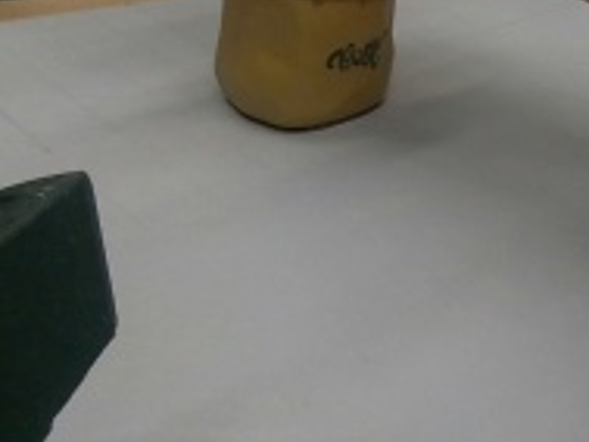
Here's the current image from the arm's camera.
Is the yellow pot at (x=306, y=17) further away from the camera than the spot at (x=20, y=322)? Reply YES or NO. YES
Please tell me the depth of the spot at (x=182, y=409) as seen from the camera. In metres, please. The camera is 0.180 m from the spot at (x=182, y=409).
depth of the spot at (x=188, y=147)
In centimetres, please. The spot at (x=188, y=147) sits about 29.8 cm away.
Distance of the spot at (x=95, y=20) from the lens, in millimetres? The depth is 424 mm.
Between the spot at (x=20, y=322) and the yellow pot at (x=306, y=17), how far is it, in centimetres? About 23.2 cm.
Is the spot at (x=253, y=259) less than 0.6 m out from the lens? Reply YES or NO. YES
